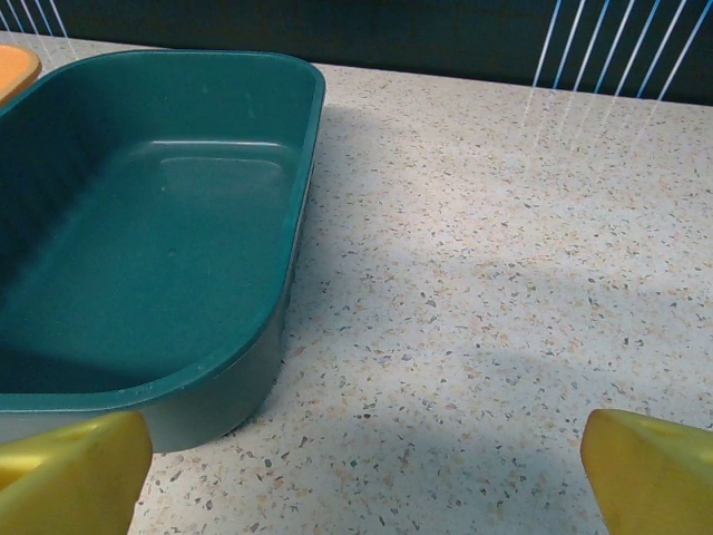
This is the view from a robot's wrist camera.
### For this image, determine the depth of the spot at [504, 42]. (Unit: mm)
389mm.

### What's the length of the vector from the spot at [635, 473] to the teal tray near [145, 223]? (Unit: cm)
26.1cm.

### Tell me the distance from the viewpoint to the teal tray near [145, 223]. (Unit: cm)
25.8cm.

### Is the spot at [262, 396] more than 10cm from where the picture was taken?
Yes.

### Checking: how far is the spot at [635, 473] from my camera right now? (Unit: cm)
7.7cm.

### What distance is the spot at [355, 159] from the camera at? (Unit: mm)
313mm.

